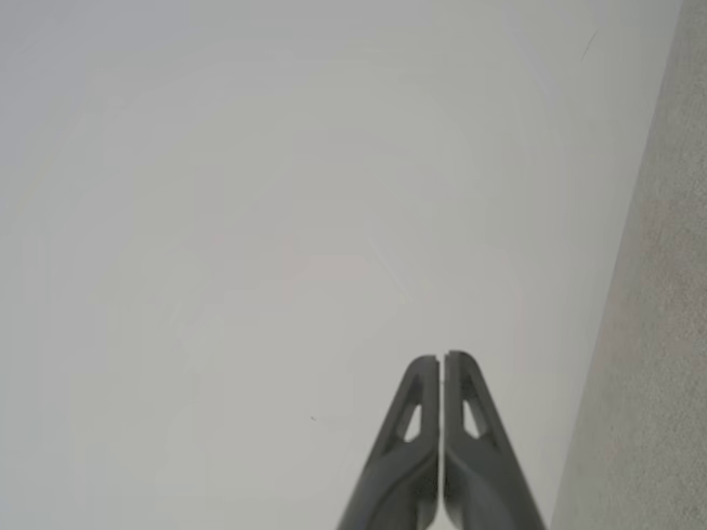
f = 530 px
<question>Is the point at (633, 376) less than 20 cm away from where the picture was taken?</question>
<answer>no</answer>
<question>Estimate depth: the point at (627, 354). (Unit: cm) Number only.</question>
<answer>35.4</answer>
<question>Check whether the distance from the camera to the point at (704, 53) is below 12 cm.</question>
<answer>no</answer>
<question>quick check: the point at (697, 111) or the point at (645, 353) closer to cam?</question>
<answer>point at (697, 111)</answer>
